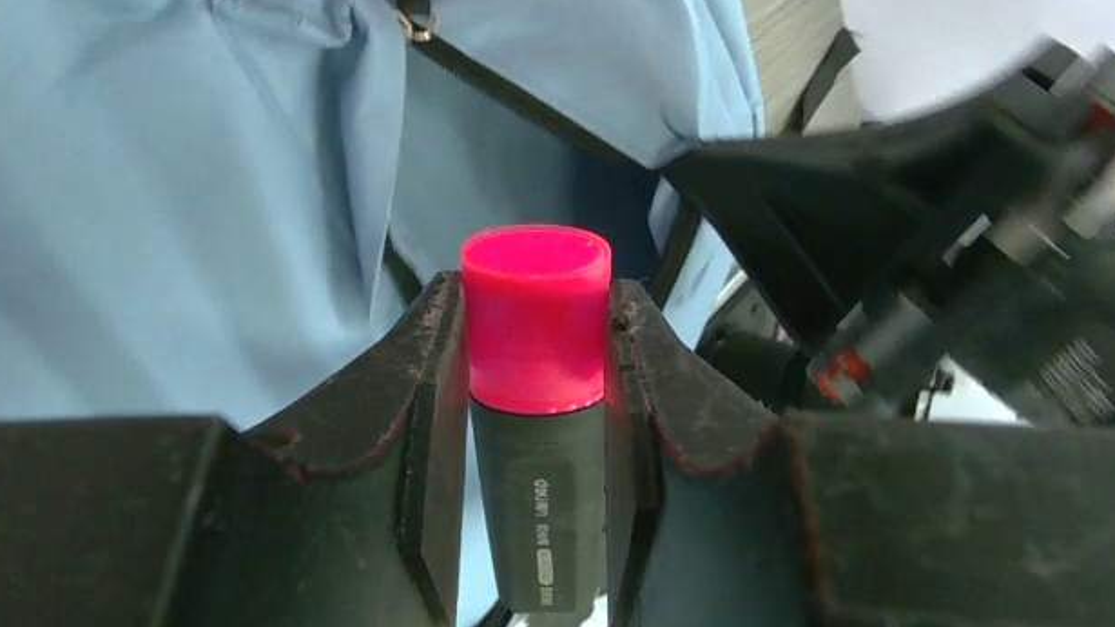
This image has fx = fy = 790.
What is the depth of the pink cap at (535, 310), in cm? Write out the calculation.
Actual size ≈ 3.4 cm
Edge pixels: (535, 227), (535, 414)
Size in pixels = 414 - 227 = 187 px
Depth = focal length × actual size / size in pixels = 790 × 3.4 / 187 = 14.4 cm
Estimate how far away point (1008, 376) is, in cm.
19.3
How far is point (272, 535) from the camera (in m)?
0.047
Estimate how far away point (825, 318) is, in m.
0.241
